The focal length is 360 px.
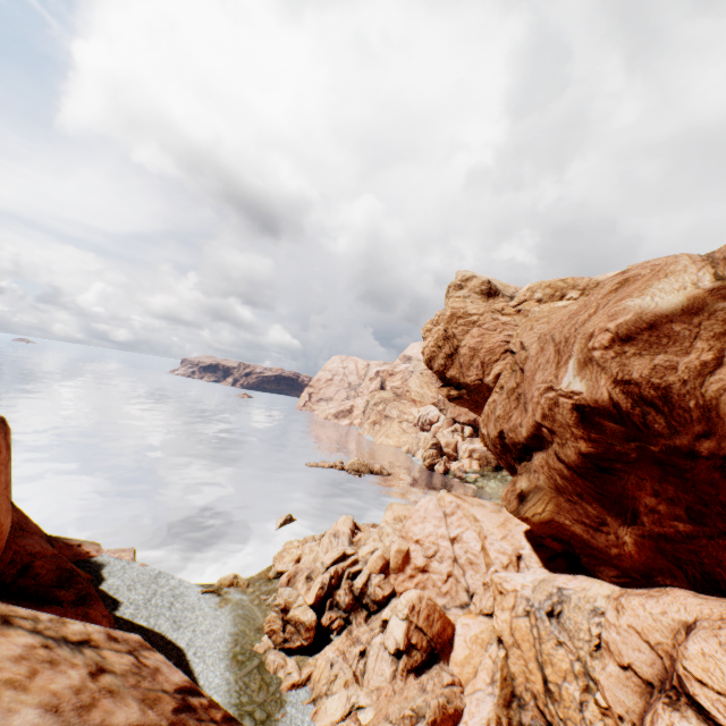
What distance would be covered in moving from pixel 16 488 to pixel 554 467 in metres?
54.4

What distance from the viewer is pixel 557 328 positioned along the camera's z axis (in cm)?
1900

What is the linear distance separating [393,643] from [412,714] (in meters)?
3.11

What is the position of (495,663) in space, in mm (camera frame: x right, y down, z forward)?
(7094, 16105, 19484)

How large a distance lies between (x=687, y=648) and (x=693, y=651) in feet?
0.71

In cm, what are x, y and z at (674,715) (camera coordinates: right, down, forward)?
(1043, 1180, 1216)

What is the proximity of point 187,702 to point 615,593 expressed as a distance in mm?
20248

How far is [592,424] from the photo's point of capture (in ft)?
50.2

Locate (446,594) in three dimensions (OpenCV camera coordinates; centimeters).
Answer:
(591, 1646, 2575)

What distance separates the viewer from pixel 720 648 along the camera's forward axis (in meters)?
11.9

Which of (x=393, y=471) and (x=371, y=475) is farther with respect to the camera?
(x=393, y=471)

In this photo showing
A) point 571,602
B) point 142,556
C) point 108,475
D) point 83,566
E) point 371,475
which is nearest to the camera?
point 571,602

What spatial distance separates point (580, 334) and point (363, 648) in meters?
22.1

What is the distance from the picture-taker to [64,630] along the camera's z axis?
470cm

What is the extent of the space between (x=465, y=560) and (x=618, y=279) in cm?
2046

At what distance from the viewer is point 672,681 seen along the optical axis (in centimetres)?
1319

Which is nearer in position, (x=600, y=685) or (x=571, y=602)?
(x=600, y=685)

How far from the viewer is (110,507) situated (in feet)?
132

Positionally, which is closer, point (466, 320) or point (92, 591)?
point (92, 591)

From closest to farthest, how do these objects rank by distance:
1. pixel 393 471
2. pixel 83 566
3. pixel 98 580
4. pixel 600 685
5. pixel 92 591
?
pixel 600 685 < pixel 92 591 < pixel 98 580 < pixel 83 566 < pixel 393 471

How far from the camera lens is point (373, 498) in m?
58.3

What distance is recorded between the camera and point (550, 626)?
17.7 metres

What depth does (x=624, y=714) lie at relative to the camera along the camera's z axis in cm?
1460
